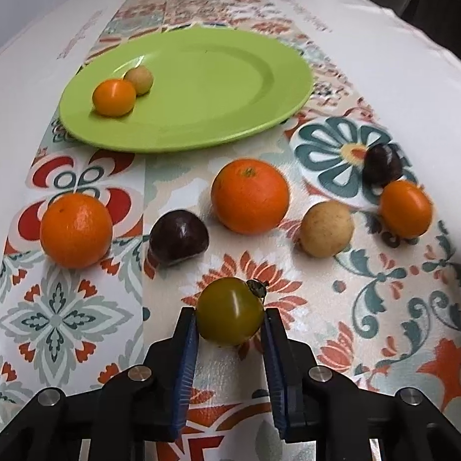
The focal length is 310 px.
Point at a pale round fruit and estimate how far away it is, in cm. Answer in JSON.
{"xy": [327, 223], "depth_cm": 14.0}
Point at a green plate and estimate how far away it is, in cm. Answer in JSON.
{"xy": [223, 84], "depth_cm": 24.0}
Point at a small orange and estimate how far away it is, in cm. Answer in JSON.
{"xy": [77, 223], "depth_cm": 13.3}
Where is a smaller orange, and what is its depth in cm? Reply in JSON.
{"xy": [115, 96], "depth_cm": 19.6}
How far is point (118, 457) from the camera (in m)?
0.048
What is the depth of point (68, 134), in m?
0.219
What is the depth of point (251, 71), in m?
0.252
